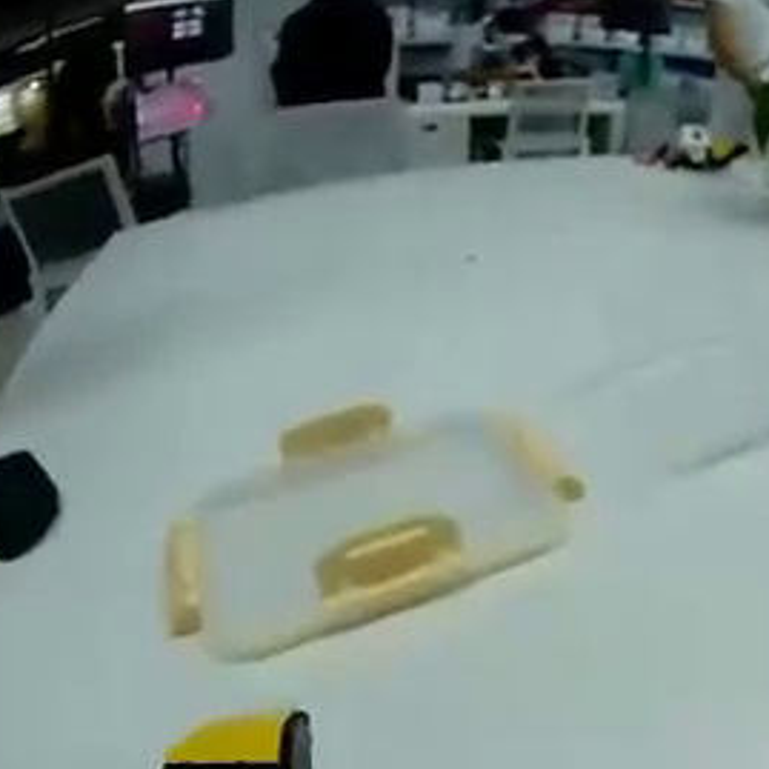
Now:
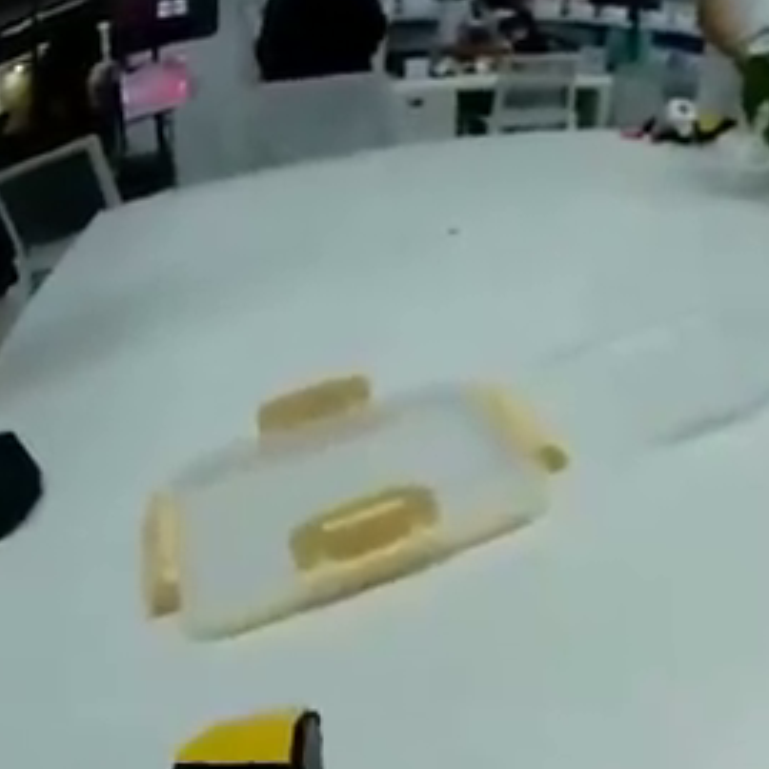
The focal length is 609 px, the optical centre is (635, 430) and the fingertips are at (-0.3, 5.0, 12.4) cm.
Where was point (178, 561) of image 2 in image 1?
[199, 585]
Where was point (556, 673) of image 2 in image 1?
[574, 699]
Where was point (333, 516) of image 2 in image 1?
[356, 543]
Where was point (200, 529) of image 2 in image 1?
[223, 554]
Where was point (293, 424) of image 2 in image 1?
[316, 450]
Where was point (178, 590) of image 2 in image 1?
[199, 613]
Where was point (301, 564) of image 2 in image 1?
[325, 590]
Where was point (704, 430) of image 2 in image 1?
[722, 458]
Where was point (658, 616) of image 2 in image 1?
[675, 643]
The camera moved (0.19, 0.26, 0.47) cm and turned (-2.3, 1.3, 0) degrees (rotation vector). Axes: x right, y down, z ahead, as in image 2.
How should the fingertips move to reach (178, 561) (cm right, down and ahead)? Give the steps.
Match in image 1: (199, 585)
Lens distortion: too large to triangulate
Depth ≈ 20.6 cm
Right of the camera ≈ -20.0 cm
Down from the camera ≈ 5.8 cm
Offset = (right, down, depth) - fingertips = (-20.0, 5.8, 20.6) - (-0.3, 5.0, 12.4) = (-19.7, 0.8, 8.2) cm
Is that point where the fingertips would close? no
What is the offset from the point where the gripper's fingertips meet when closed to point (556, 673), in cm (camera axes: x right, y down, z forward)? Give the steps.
Match in image 1: (574, 699)
Lens distortion: too large to triangulate
Depth ≈ 19.9 cm
Right of the camera ≈ -2.8 cm
Down from the camera ≈ 8.5 cm
Offset = (right, down, depth) - fingertips = (-2.8, 8.5, 19.9) - (-0.3, 5.0, 12.4) = (-2.5, 3.5, 7.5) cm
Is that point where the fingertips would close? no
